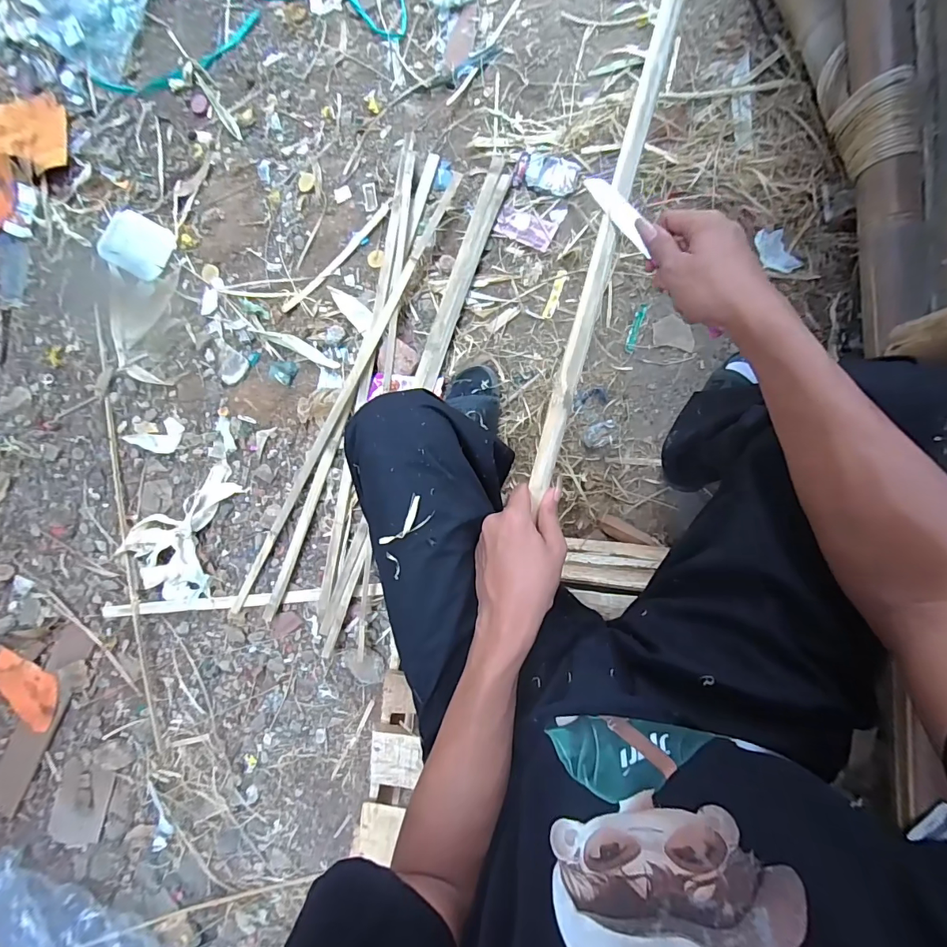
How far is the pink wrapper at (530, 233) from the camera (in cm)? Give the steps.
Opposite edges: (497, 217), (553, 239)
Physical size ~ 11.7 cm
Size in the image = sqrt((553 - 497)**2 + (239 - 217)**2) = 60 px
Focal length ~ 440 px
Distance = focal length * physical size / size in the image = 440 * 11.7 / 60 = 85.8 cm
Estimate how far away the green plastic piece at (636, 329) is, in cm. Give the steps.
Opposite edges: (645, 303), (627, 353)
Physical size ~ 9.9 cm
Size in the image = sqrt((645 - 627)**2 + (353 - 303)**2) = 53 px
Distance = focal length * physical size / size in the image = 440 * 9.9 / 53 = 82.2 cm
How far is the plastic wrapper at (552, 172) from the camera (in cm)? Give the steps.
Opposite edges: (517, 168), (580, 181)
Physical size ~ 12.5 cm
Size in the image = sqrt((580 - 517)**2 + (181 - 168)**2) = 64 px
Distance = focal length * physical size / size in the image = 440 * 12.5 / 64 = 85.9 cm
